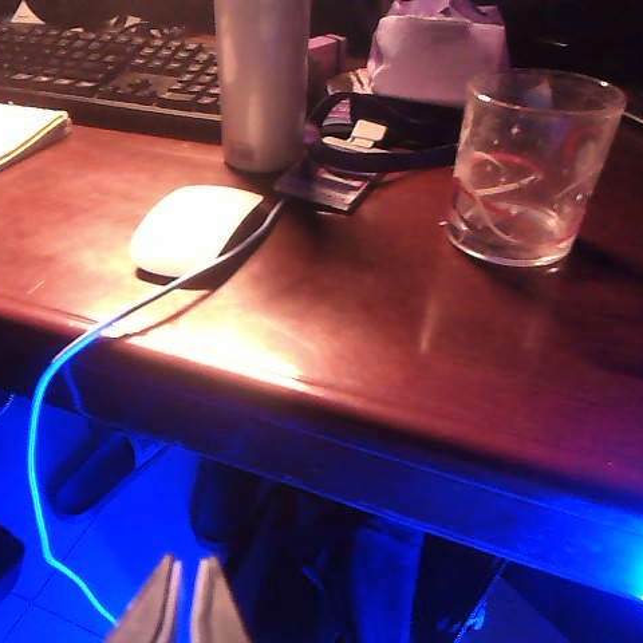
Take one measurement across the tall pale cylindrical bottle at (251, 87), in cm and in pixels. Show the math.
Actual span ≈ 6.4 cm
Opposite edges: (220, 87), (307, 87)
Span in pixels = 307 − 220 = 87 px
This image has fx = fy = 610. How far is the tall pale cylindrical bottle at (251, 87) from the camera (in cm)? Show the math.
Distance from the camera = focal length × actual span / span in pixels = 610 × 6.4 / 87 = 44.9 cm
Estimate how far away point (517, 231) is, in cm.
34.6
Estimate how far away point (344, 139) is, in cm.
50.4
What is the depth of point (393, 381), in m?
0.284
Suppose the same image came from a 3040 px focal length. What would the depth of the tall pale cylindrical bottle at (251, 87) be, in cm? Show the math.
Distance from the camera = focal length × actual span / span in pixels = 3040 × 6.4 / 87 = 223.6 cm
